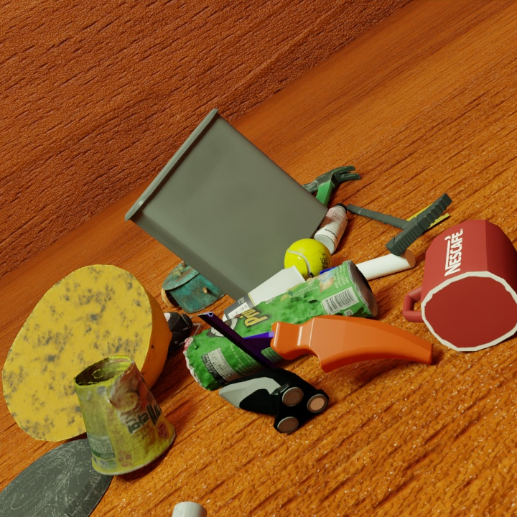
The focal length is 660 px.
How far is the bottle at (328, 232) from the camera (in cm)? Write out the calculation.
Opposite edges: (344, 207), (323, 244)
Real size across the line of sight: about 6.5 cm
Size in pixels = sqrt((344 - 323)^2 + (244 - 207)^2) = 43 px
Depth = focal length * real size / size in pixels = 660 * 6.5 / 43 = 99.8 cm
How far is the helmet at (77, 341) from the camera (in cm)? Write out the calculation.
Opposite edges: (7, 409), (159, 306)
Real size across the line of sight: about 25.7 cm
Size in pixels = sqrt((159 - 7)^2 + (409 - 306)^2) = 184 px
Depth = focal length * real size / size in pixels = 660 * 25.7 / 184 = 92.2 cm
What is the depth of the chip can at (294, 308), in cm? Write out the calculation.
Opposite edges: (187, 368), (368, 285)
Real size across the line of sight: about 23.0 cm
Size in pixels = sqrt((368 - 187)^2 + (368 - 285)^2) = 199 px
Depth = focal length * real size / size in pixels = 660 * 23.0 / 199 = 76.3 cm
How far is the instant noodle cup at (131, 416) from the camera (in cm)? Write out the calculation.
Opposite edges: (85, 368), (144, 466)
Real size across the line of sight: about 13.2 cm
Size in pixels = sqrt((144 - 85)^2 + (466 - 368)^2) = 114 px
Depth = focal length * real size / size in pixels = 660 * 13.2 / 114 = 76.4 cm
